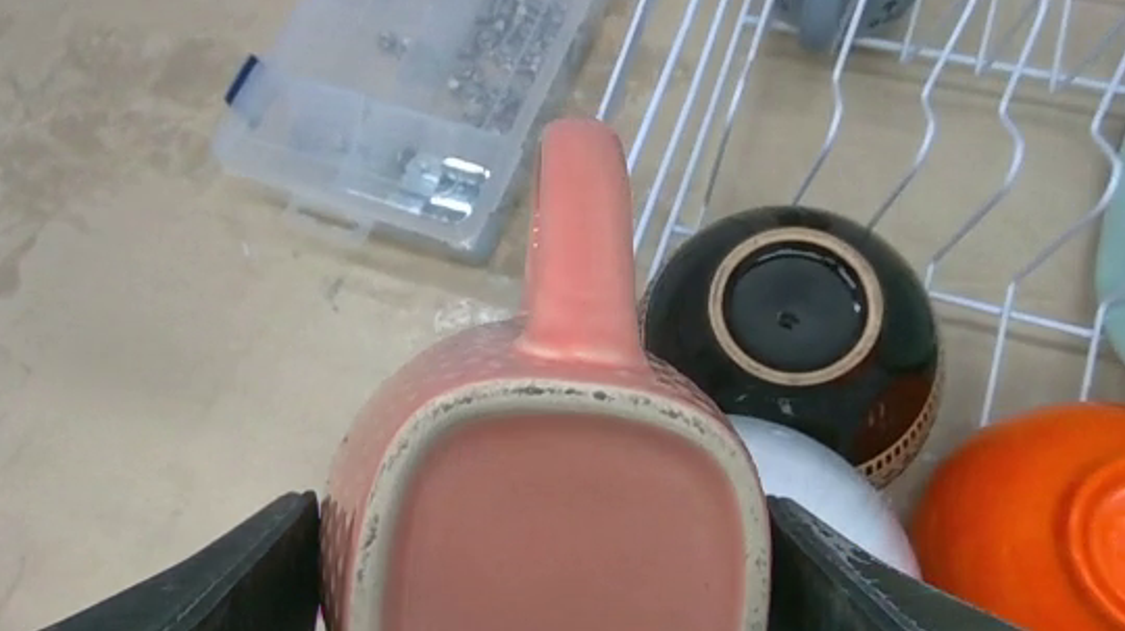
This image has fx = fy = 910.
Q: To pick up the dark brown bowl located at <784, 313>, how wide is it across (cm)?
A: 9.6 centimeters
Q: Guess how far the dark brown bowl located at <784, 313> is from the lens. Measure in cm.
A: 28.2 centimeters
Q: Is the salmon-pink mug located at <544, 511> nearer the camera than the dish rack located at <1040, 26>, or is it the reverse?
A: the salmon-pink mug
